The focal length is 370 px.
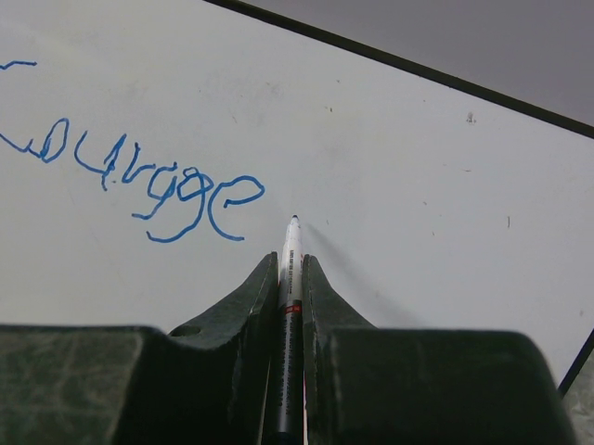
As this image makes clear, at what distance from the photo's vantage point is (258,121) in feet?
0.69

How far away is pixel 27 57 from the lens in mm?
215

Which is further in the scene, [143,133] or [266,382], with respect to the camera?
[143,133]

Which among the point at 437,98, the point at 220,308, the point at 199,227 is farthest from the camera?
the point at 199,227

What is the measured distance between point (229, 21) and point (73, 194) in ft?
0.47

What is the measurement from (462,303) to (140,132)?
0.715 ft

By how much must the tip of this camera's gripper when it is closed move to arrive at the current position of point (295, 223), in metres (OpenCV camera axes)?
(0.001, -0.017, 0.046)

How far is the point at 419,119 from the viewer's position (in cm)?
20.0

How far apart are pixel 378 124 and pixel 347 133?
0.058 feet

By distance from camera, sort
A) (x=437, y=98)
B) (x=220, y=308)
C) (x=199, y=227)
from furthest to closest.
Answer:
(x=199, y=227)
(x=437, y=98)
(x=220, y=308)

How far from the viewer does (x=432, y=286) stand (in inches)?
8.57

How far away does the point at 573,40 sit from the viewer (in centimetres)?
19.4

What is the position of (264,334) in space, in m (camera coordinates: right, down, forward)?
(-0.011, 0.031, 0.099)

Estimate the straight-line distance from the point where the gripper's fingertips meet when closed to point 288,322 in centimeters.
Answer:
3.9

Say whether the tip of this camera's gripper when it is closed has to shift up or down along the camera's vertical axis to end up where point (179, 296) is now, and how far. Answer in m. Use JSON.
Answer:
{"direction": "down", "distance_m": 0.030}

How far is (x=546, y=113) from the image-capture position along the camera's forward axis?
195 mm

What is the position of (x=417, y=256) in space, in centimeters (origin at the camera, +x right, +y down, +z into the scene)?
(6.6, 2.1, 21.5)

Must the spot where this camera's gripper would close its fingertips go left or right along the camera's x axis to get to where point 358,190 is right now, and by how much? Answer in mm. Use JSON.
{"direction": "right", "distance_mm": 37}

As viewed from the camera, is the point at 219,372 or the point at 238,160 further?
the point at 238,160

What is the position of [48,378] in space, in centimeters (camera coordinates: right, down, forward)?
(-2.3, 1.4, 3.3)

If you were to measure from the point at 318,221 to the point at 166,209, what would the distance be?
9.4 centimetres

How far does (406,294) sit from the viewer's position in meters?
0.22

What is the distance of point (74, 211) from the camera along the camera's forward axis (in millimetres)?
230

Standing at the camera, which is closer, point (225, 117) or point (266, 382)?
point (266, 382)

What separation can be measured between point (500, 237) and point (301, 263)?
13.1 cm

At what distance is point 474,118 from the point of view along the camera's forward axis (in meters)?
0.20

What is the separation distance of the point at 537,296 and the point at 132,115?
262mm
